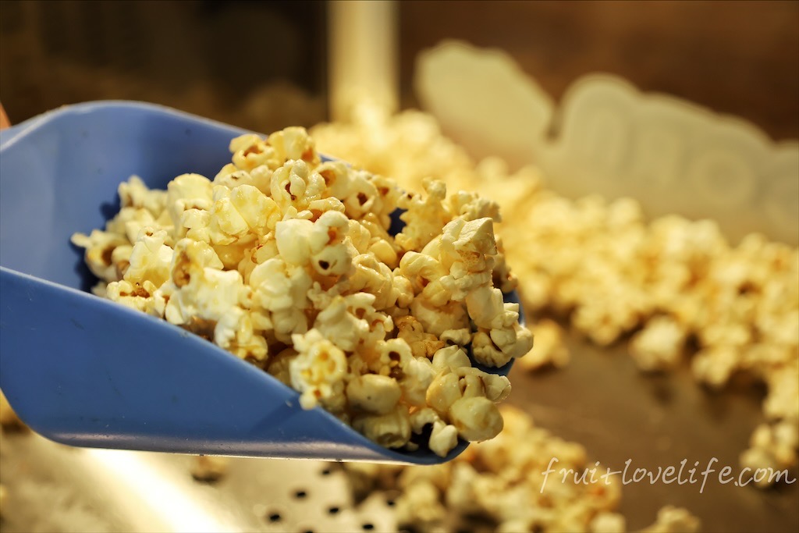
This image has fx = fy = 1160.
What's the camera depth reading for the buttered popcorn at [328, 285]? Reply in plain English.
The buttered popcorn at [328, 285] appears at a camera distance of 16.1 inches.

